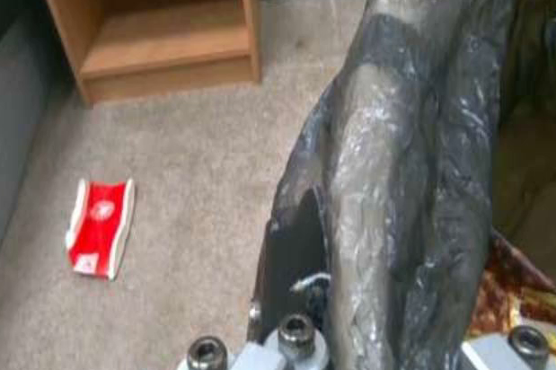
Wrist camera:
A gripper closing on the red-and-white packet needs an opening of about 10.5 cm.
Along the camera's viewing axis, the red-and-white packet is 75.1 cm out.
